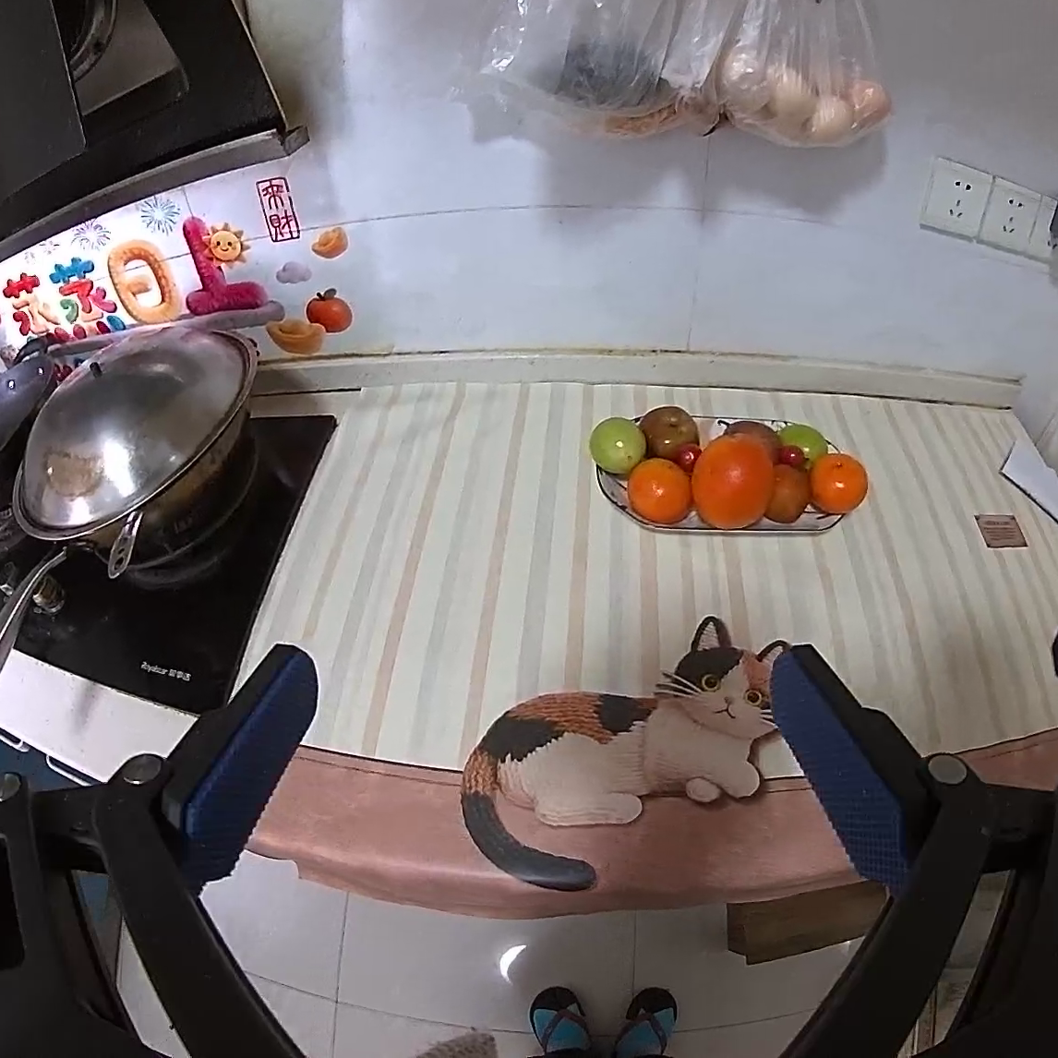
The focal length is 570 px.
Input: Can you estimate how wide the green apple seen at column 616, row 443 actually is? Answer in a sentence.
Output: A grasp on the green apple seen at column 616, row 443 requires a jaw opening of about 54 millimetres.
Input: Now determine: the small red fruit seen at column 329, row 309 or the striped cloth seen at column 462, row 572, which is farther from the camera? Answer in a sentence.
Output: Between the small red fruit seen at column 329, row 309 and the striped cloth seen at column 462, row 572, the greater distance from the camera belongs to the small red fruit.
